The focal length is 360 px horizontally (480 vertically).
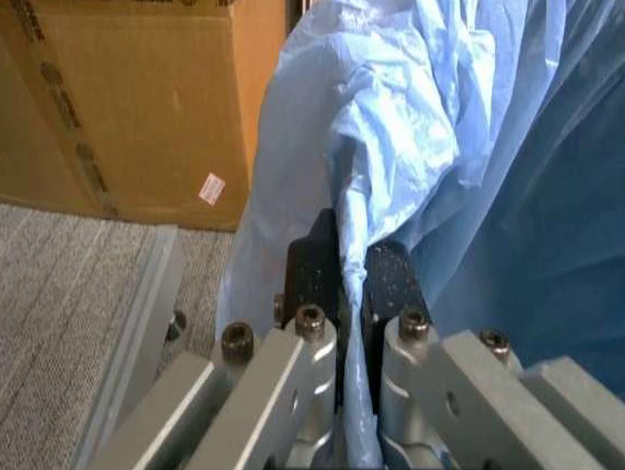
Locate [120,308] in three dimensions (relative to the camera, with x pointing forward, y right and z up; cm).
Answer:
(56.0, -29.8, -8.5)

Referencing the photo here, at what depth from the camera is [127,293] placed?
22.66 inches

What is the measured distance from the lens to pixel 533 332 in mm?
247

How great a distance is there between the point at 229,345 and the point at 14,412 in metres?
0.553

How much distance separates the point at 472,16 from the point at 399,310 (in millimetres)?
98

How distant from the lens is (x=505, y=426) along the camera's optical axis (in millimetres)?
60

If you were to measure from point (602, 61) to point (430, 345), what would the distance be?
0.546 feet

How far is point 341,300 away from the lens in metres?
0.100

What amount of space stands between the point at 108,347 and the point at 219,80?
33.0cm

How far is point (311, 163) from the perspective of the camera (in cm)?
13.3

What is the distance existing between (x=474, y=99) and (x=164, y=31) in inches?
16.70

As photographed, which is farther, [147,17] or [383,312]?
[147,17]

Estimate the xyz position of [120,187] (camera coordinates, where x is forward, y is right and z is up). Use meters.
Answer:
(0.601, -0.321, 0.060)

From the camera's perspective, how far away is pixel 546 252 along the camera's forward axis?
8.98 inches

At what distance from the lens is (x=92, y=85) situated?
1.623 feet

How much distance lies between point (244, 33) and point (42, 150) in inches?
14.50

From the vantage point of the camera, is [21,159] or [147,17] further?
[21,159]

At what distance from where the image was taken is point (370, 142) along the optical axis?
4.27 inches

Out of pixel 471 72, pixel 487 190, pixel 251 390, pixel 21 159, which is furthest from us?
pixel 21 159

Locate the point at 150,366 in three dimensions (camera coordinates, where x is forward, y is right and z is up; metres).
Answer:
(0.450, -0.202, -0.123)

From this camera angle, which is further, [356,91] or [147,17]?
[147,17]

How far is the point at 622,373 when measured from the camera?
219 mm

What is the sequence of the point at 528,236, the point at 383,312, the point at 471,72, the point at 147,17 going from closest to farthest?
1. the point at 383,312
2. the point at 471,72
3. the point at 528,236
4. the point at 147,17
